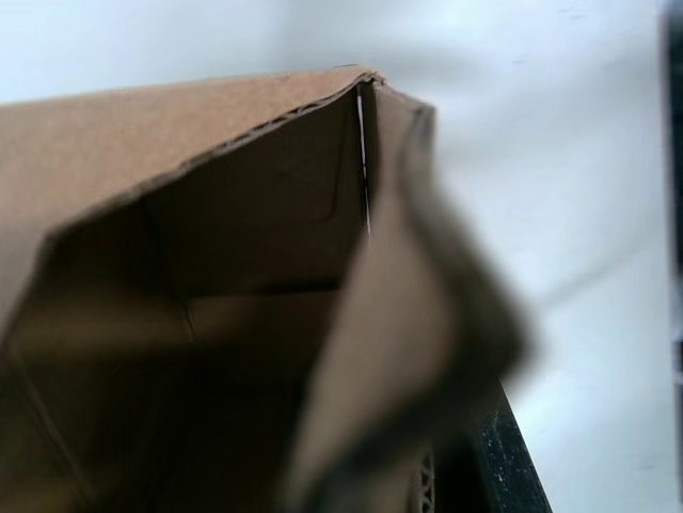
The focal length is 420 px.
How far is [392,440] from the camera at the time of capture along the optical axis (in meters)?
0.083

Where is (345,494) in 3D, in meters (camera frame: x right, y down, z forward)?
(0.001, 0.049, 0.085)

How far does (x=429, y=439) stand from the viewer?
7.4cm

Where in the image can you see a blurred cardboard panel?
(384, 354)

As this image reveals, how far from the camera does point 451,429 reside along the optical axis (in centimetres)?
7.0

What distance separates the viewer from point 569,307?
0.681 feet

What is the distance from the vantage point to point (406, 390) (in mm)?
89

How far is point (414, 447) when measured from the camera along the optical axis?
2.99 inches

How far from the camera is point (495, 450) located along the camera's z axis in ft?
0.202

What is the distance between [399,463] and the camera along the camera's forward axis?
76 millimetres

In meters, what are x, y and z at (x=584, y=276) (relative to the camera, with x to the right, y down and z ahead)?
(0.122, 0.011, 0.209)
